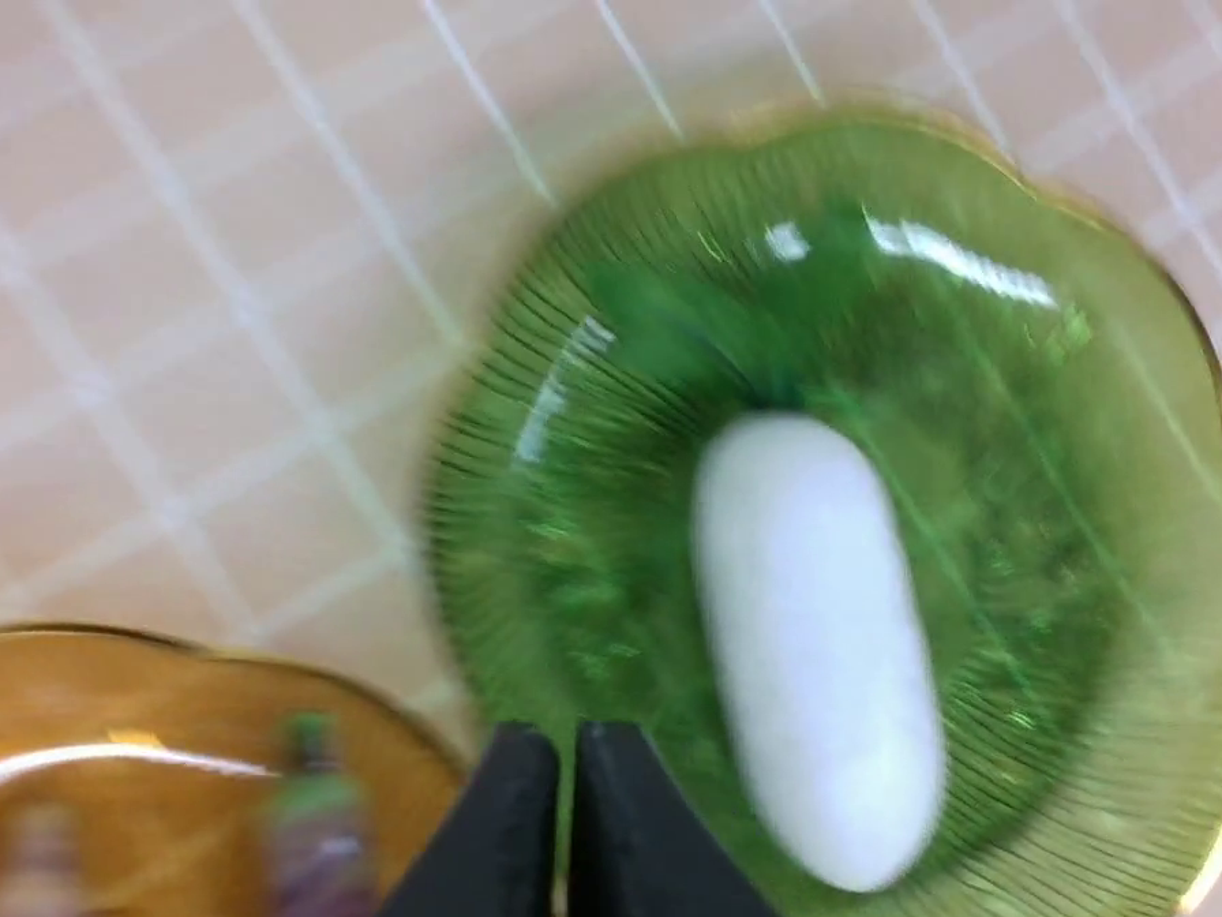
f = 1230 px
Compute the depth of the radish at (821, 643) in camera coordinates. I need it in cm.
About 28.8 centimeters.
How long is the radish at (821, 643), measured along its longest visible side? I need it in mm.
Probably 120 millimeters.
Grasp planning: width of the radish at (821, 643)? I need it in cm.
My estimate is 5.1 centimeters.
